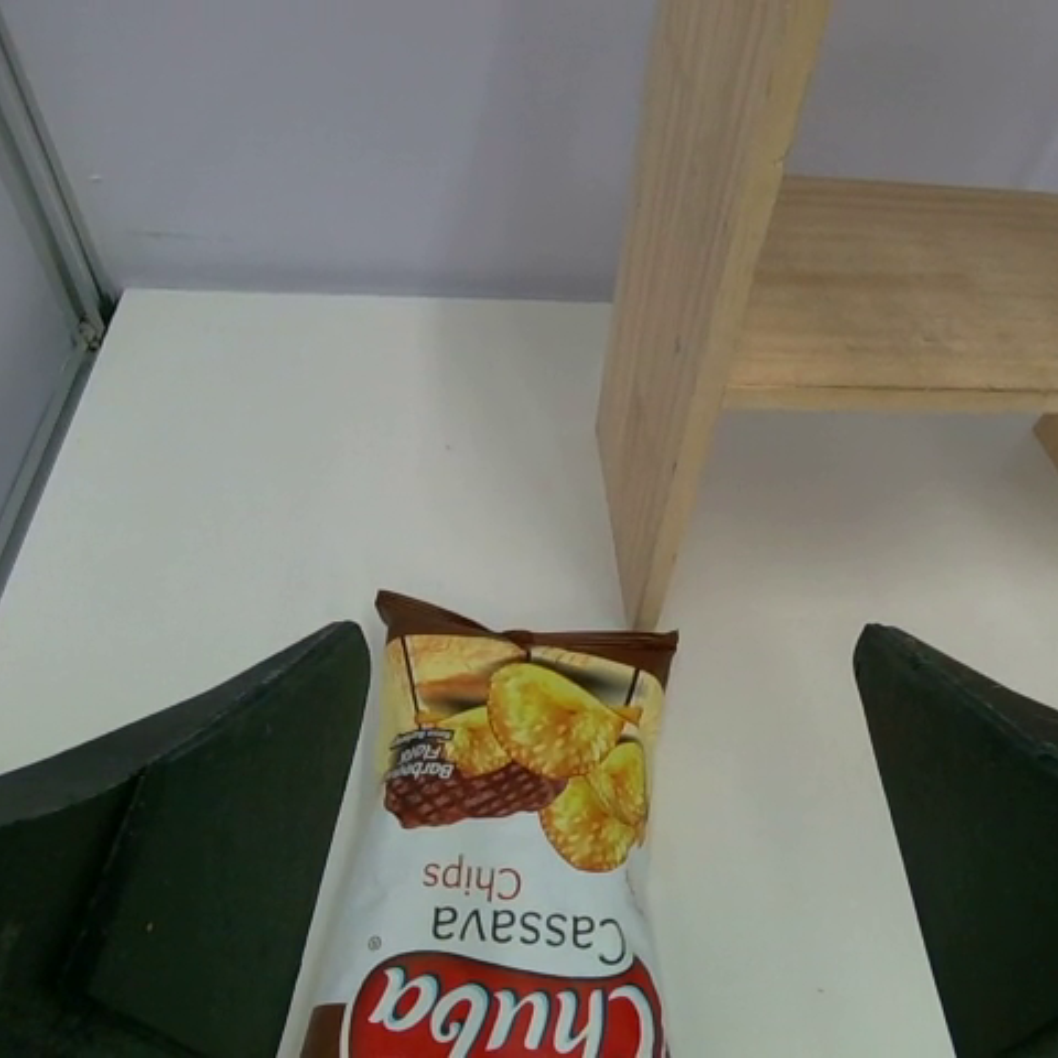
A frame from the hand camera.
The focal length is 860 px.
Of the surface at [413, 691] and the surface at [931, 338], the surface at [931, 338] is higher.
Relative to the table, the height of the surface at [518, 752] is 79 mm.
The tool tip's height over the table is 336 mm.
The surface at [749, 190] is 309 mm above the table.
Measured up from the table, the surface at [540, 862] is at 76 mm.
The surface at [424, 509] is 0 mm above the table.
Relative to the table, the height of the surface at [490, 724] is 79 mm.
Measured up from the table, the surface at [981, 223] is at 214 mm.
